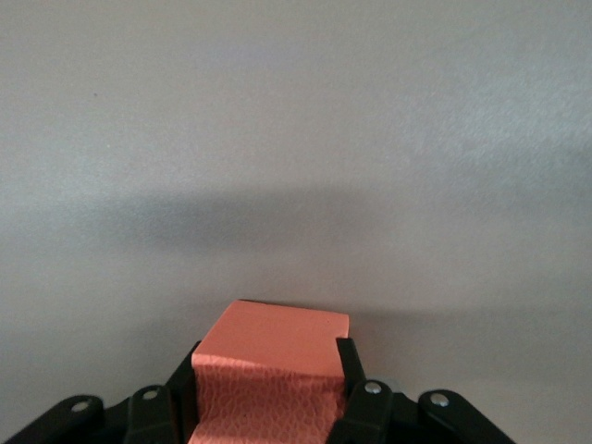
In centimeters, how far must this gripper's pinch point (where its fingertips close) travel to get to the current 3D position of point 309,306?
3.0

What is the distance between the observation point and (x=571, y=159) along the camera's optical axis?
0.504 ft

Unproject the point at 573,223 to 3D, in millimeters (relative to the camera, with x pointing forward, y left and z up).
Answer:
(157, -122, 0)

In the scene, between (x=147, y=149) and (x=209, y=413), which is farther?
(x=147, y=149)

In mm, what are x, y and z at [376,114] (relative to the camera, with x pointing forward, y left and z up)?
(165, -36, 50)

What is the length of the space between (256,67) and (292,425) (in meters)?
0.154

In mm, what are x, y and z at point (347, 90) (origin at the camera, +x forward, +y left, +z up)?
(166, -23, 62)

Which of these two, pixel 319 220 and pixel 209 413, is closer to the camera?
pixel 209 413

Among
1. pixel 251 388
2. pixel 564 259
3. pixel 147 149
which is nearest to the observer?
pixel 251 388

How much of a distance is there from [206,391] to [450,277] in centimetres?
11.8

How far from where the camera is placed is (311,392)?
0.123 metres

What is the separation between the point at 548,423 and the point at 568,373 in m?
0.027

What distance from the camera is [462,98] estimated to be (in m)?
0.158

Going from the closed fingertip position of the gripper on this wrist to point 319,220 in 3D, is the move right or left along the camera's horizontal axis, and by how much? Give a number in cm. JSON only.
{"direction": "right", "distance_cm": 2.1}

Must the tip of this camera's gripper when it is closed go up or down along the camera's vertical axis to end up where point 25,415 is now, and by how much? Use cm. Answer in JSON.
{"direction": "down", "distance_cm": 6.1}

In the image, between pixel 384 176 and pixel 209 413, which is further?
pixel 384 176

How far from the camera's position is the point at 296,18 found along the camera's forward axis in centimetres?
16.5

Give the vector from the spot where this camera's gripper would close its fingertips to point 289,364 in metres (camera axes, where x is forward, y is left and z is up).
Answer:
(-0.037, -0.008, 0.009)

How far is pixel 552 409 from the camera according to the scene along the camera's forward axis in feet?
0.553

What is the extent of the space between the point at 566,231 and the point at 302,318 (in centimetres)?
12.5

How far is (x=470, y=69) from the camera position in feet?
0.510

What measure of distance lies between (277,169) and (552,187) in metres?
0.124

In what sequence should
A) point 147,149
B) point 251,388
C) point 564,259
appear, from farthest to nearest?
point 147,149 > point 564,259 > point 251,388

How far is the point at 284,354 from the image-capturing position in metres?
0.134

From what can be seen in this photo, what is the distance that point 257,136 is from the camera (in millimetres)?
175

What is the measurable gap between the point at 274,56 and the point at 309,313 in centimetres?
12.5

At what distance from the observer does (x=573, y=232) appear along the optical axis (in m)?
0.157
